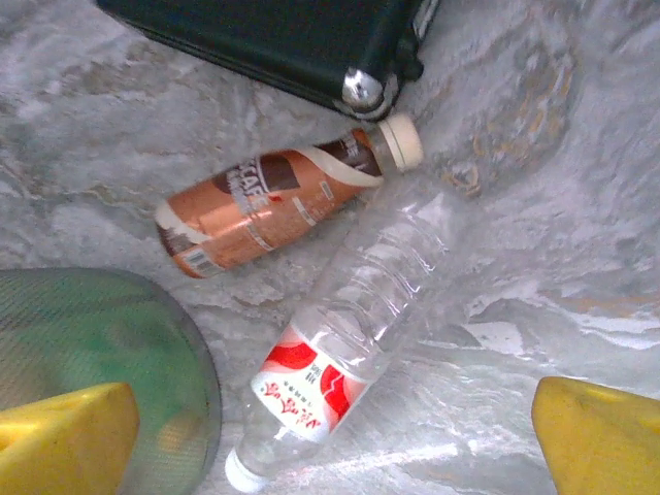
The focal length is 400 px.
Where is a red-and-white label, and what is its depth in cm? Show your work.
Pixel: (310, 387)
Opposite edges: (265, 361), (341, 419)
Apparent span = √((341 − 265)² + (419 − 361)²) = 96 px
Physical span ≈ 5.3 cm
Distance = focal length × physical span / apparent span = 400 × 5.3 / 96 = 22.1 cm
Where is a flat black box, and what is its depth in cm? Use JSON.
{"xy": [269, 42], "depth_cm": 21.4}
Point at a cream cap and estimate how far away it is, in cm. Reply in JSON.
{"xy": [402, 141], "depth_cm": 23.0}
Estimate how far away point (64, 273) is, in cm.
23.9
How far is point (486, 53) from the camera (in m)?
0.241
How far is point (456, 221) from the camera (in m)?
0.235
